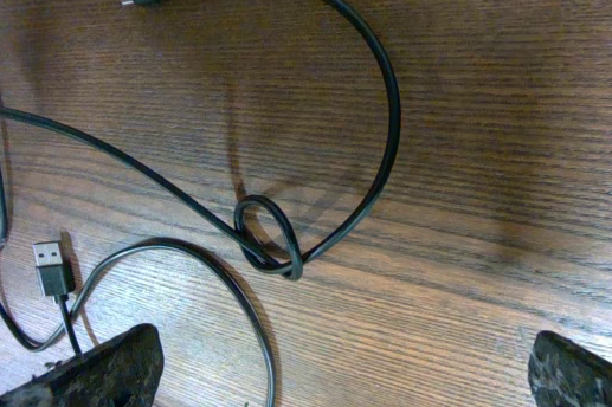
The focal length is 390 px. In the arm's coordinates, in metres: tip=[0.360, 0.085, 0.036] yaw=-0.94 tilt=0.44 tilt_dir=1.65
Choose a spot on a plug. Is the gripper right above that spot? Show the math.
Plug: pixel (53, 271)
Spot straight below the gripper: (397, 281)
Offset right in the image: about -0.190 m
Offset up in the image: about -0.023 m, after correcting for the viewing angle (in raw pixels, the point is above the landing spot)
Image right, in the arm's axes = (cos(yaw), sin(yaw)) = (cos(-0.94), sin(-0.94)) = (0.590, -0.808)
Image up, in the arm's axes = (-sin(yaw), cos(yaw)) = (0.808, 0.590)
Move = offset right * image right + offset up * image up = -0.190 * (0.590, -0.808) + (-0.023) * (0.808, 0.590) = (-0.131, 0.140) m
New position = tip + move = (0.360, 0.085) + (-0.131, 0.140) = (0.229, 0.225) m
Distance to move = sqrt((-0.131)^2 + 0.140^2) = 0.192 m
Lined up (within 0.02 m)? 0.192 >= 0.02, so no
